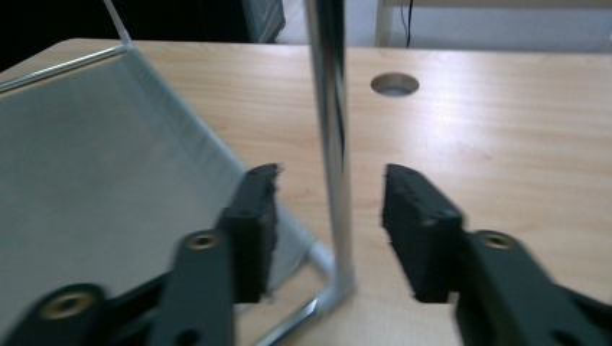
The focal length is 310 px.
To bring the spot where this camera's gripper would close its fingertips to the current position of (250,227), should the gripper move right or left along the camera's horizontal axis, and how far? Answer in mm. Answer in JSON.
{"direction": "left", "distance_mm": 22}

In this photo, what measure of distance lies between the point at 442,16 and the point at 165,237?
232.5 centimetres

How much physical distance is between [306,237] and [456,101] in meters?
0.20

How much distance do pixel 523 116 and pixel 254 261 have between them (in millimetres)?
293

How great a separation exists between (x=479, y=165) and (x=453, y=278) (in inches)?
7.50

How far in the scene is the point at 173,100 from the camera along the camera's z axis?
34.0cm

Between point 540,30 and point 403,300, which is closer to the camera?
point 403,300

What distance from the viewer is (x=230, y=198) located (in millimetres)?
237

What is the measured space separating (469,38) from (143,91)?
1929mm

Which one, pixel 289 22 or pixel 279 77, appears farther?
pixel 289 22

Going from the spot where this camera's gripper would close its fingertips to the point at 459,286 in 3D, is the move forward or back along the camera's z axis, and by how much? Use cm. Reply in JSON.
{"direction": "back", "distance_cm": 3.9}

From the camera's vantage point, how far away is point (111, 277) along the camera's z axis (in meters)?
0.20

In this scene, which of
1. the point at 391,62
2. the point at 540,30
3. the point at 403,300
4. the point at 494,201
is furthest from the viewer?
the point at 540,30

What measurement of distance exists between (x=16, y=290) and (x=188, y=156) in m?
0.14

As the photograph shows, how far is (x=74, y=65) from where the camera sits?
433 mm

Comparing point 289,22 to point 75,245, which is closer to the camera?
point 75,245

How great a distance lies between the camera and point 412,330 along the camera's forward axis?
161mm

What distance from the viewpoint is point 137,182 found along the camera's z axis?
0.26m

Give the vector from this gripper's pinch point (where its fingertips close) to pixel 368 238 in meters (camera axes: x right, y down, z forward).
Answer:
(0.032, 0.036, 0.089)

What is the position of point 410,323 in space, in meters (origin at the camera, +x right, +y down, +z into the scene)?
(0.055, 0.079, 0.163)

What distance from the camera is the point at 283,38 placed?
77.91 inches

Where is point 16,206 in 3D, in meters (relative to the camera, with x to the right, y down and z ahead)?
(-0.236, 0.028, 0.255)

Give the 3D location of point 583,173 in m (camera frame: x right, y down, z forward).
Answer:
(0.199, 0.001, 0.222)

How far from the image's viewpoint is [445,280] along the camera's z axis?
76 mm

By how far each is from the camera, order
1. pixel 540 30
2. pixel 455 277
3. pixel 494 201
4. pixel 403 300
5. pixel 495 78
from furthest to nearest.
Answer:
pixel 540 30 > pixel 495 78 > pixel 494 201 > pixel 403 300 > pixel 455 277

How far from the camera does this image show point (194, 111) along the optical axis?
326 millimetres

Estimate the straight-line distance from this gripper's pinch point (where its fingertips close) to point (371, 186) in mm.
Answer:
127
